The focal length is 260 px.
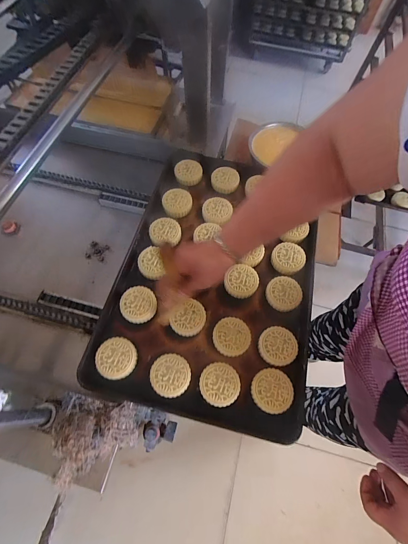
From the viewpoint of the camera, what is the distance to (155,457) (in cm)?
100.3

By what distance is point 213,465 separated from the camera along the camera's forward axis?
3.300ft

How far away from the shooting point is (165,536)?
907mm

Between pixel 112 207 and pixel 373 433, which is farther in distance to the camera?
pixel 112 207

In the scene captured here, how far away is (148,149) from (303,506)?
1306 mm

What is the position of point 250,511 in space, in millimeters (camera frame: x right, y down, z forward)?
(167, 853, 937)

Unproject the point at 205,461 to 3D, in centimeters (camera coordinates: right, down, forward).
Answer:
(0.7, 72.8, 100.9)

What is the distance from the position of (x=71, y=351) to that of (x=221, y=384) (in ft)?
1.01

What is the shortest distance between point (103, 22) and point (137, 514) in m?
1.47

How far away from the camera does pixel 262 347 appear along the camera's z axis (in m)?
0.50

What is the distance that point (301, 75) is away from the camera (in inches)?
89.87

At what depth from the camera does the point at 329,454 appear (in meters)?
1.02

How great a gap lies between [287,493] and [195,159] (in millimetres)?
1178

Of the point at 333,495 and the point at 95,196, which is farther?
the point at 333,495

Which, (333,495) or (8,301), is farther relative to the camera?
(333,495)

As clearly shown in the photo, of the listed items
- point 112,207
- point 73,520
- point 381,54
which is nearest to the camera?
point 112,207

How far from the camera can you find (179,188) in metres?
0.67

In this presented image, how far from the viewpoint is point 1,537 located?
857 millimetres

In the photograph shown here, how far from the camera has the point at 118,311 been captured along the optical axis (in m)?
0.53

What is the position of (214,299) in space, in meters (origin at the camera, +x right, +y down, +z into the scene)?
(0.023, 0.059, 0.560)

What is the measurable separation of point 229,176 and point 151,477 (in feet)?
3.58

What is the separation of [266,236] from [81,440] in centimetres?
43.3

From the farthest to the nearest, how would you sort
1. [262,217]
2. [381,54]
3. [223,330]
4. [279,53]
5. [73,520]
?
[279,53] > [381,54] > [73,520] > [223,330] > [262,217]
